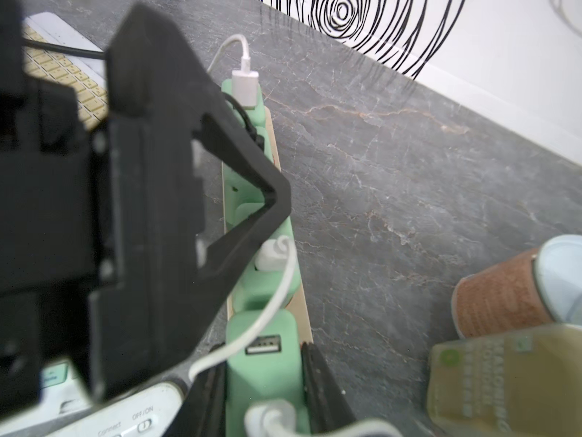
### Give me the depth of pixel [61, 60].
24.4 centimeters

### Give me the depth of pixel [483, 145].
29.7 centimeters

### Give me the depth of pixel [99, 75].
24.3 centimeters

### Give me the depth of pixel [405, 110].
30.7 centimeters

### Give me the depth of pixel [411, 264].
20.3 centimeters

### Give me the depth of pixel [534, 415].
10.2 centimeters

